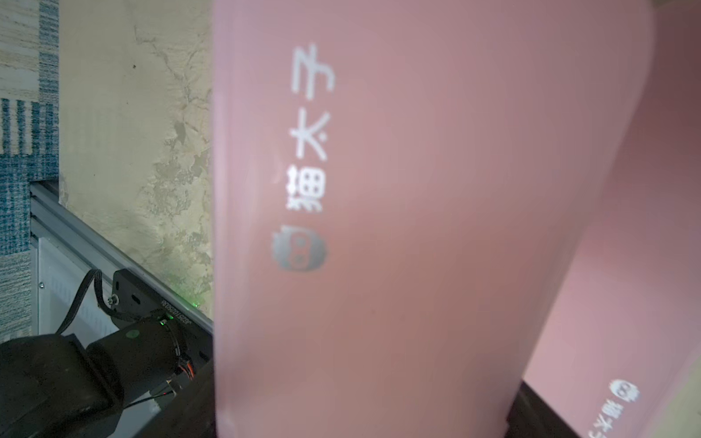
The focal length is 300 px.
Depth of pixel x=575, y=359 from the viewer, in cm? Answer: 16.6 centimetres.
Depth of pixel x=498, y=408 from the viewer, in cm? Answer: 7.3 centimetres.
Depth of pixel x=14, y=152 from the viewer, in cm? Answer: 40.9 centimetres.
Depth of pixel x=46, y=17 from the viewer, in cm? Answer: 38.0 centimetres.
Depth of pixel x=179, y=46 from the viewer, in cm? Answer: 26.6 centimetres.
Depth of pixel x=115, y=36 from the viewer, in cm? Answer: 30.3 centimetres.
